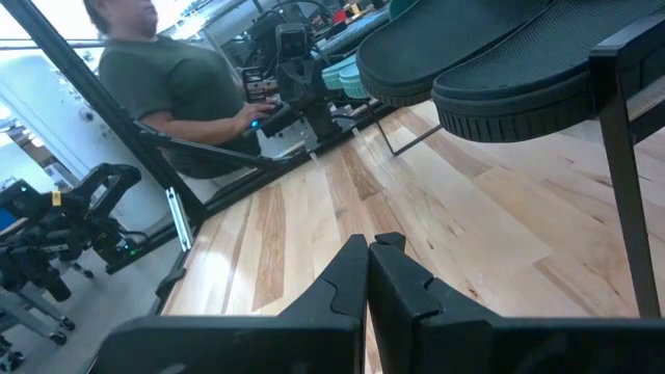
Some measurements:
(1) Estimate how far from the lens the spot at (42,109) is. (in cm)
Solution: approx. 344.3 cm
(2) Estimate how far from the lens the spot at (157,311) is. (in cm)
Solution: approx. 54.9 cm
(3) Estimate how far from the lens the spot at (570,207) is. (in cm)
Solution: approx. 29.6 cm
